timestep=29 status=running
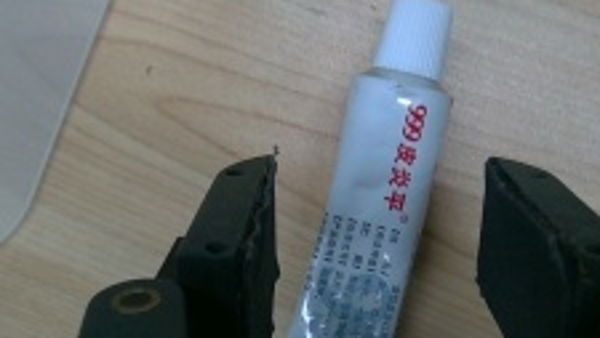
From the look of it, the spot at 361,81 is 11.9 centimeters from the camera.
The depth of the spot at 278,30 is 14.0 centimeters.
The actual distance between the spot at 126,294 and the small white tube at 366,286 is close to 6.2 centimeters.
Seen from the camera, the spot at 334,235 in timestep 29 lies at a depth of 12.2 centimeters.
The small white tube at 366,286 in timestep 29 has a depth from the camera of 12.1 centimeters.
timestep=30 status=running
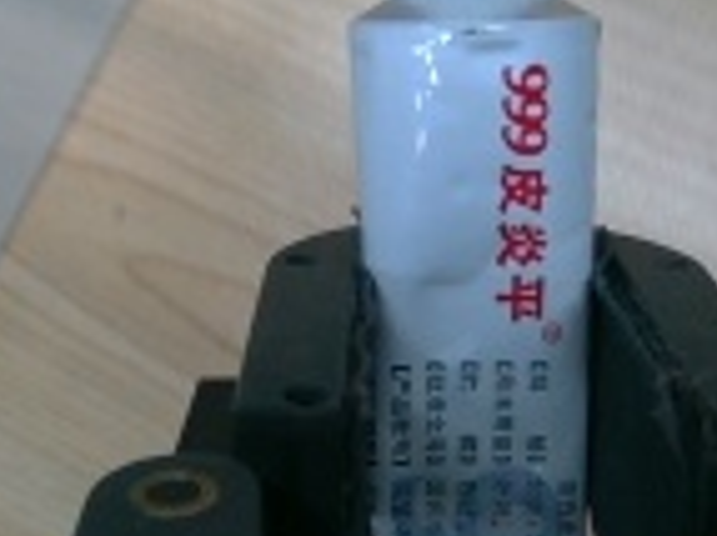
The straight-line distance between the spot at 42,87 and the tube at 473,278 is 11.5 centimeters.
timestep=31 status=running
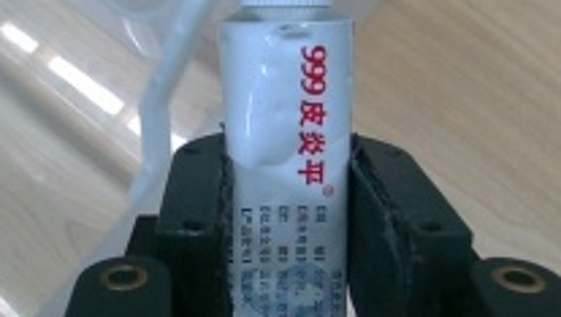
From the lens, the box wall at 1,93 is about 28.7 centimeters away.
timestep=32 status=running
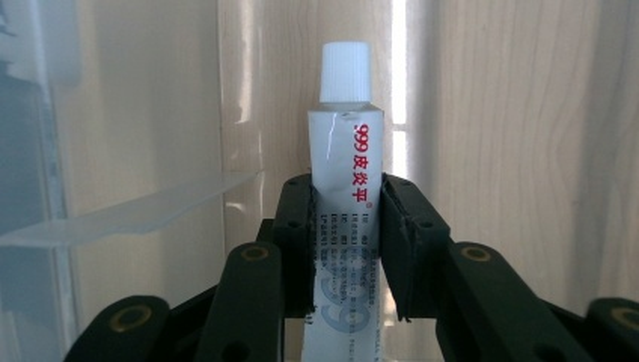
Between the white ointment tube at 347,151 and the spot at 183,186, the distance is 9.3 centimeters.
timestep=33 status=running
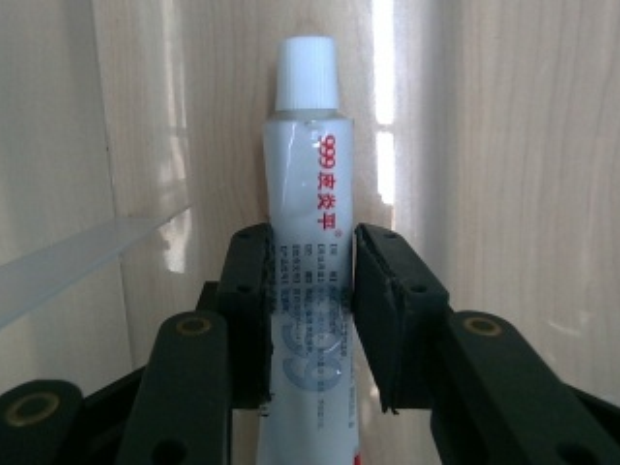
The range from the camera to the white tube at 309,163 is 8.7 centimeters.
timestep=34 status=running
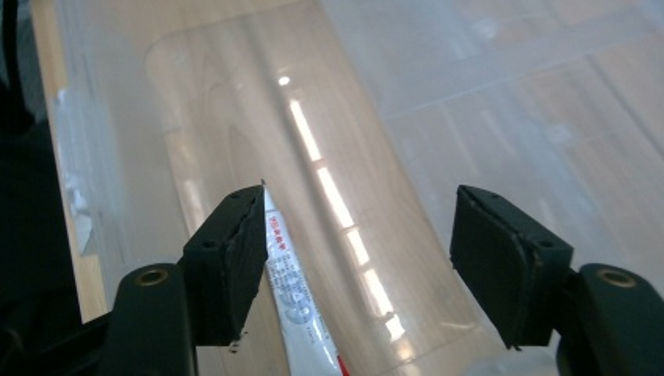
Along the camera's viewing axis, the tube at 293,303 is 20.3 centimeters out.
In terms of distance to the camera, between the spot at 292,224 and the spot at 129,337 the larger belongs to the spot at 292,224.
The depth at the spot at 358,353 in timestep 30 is 8.8 centimeters.
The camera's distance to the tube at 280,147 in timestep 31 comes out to 9.2 centimeters.
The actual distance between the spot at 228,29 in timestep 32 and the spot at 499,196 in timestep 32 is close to 14.2 centimeters.
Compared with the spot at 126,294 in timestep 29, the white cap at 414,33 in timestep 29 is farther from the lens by 4.8 centimeters.
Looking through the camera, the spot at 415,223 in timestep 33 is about 12.4 centimeters away.
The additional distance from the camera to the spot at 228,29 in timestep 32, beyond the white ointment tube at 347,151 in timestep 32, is 5.0 centimeters.
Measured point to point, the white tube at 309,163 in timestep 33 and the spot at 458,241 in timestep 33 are 6.0 centimeters apart.
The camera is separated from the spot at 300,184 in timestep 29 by 13.9 centimeters.
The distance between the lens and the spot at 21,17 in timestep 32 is 14.1 centimeters.
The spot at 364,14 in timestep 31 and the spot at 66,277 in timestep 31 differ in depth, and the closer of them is the spot at 66,277 in timestep 31.
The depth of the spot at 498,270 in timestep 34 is 7.9 centimeters.
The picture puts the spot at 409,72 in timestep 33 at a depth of 11.5 centimeters.
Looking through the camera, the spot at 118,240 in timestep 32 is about 15.6 centimeters away.
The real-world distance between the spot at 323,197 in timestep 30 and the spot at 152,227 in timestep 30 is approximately 2.9 centimeters.
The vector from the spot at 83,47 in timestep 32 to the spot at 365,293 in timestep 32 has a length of 15.6 centimeters.
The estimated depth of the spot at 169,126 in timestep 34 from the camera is 25.9 centimeters.
